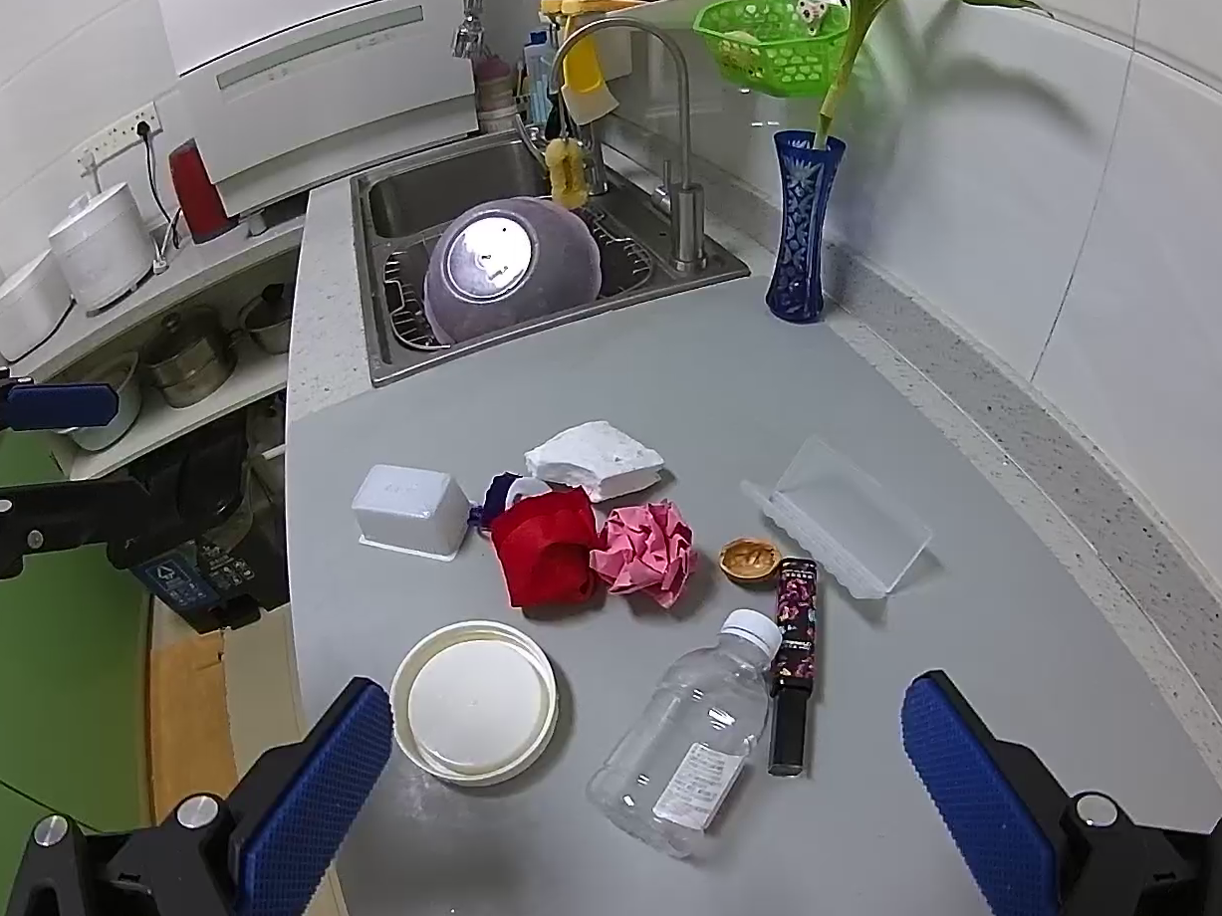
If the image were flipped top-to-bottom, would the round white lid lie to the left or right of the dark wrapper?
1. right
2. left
2
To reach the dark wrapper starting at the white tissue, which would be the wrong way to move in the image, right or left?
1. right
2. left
2
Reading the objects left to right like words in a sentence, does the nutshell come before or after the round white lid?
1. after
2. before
1
